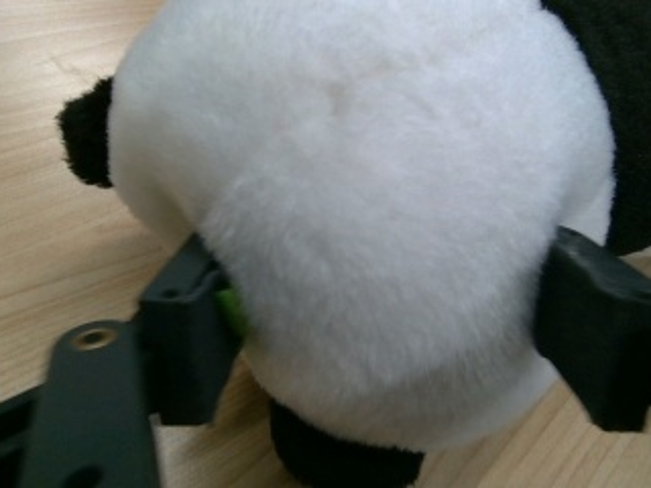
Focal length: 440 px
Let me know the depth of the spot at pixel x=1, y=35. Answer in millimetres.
Approx. 216mm
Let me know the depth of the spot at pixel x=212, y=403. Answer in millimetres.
Approx. 76mm
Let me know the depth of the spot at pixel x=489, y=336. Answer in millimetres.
Approx. 77mm
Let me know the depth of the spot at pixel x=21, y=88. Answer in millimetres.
Approx. 197mm
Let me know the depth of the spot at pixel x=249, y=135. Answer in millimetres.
Approx. 76mm
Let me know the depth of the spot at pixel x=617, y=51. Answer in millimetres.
Approx. 98mm
